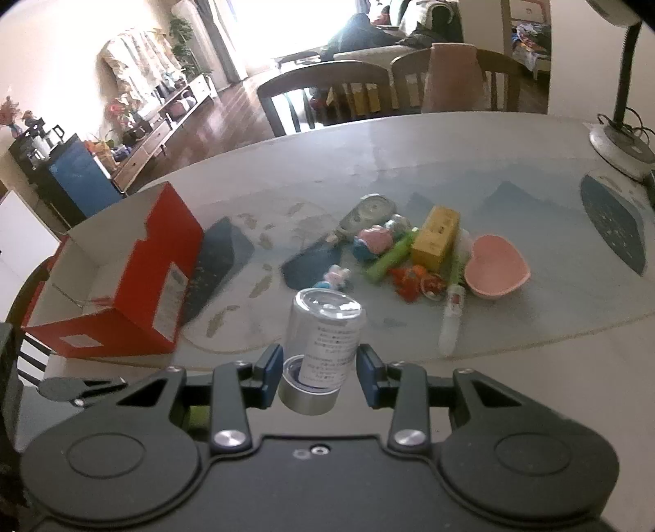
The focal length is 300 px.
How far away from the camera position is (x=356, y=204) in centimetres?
39.5

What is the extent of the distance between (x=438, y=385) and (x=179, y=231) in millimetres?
391

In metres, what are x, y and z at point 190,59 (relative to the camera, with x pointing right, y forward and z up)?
(-1.819, 3.166, 3.131)

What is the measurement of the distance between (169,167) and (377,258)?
289.4 cm

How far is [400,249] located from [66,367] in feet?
1.817

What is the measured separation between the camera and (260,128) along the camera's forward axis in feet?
8.036

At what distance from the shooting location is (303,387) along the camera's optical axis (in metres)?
0.124

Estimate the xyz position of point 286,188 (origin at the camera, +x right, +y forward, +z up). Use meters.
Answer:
(-0.053, 0.459, 0.147)

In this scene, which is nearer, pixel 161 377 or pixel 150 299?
pixel 161 377

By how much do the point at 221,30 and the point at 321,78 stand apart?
4.093m

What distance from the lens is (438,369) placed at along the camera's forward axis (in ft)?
0.812

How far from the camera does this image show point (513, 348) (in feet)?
0.774

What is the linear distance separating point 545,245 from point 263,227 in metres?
0.368

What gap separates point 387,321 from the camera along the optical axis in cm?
28.9

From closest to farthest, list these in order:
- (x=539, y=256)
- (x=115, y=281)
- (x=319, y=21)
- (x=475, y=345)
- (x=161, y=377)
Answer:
1. (x=161, y=377)
2. (x=475, y=345)
3. (x=539, y=256)
4. (x=115, y=281)
5. (x=319, y=21)

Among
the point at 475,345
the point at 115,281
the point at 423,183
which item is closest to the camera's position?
the point at 475,345

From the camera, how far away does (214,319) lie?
1.134 feet

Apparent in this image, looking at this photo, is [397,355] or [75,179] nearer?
[397,355]

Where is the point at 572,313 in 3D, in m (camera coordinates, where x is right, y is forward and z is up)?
(0.256, 0.231, -0.032)

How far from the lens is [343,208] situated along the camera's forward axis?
15.64 inches

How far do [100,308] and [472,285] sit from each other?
21.17 inches

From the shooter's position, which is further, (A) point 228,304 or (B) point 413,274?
(A) point 228,304

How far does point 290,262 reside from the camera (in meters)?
0.366
